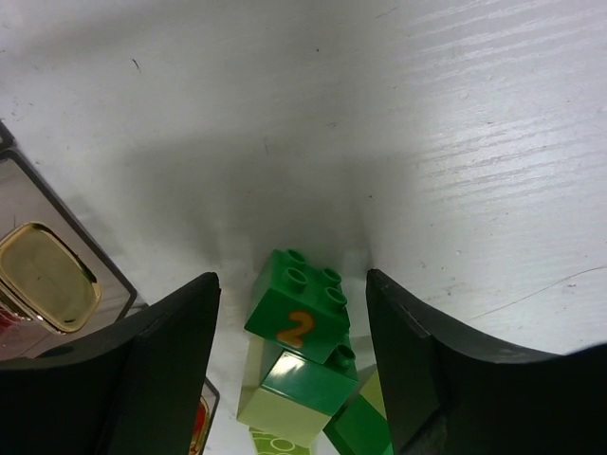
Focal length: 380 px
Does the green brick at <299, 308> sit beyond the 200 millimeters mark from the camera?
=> No
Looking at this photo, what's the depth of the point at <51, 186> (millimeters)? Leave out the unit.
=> 148
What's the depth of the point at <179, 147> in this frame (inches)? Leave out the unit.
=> 5.2
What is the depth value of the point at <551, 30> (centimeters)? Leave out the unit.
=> 10.0
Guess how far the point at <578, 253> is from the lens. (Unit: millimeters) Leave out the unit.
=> 139
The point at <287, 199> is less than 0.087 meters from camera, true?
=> No
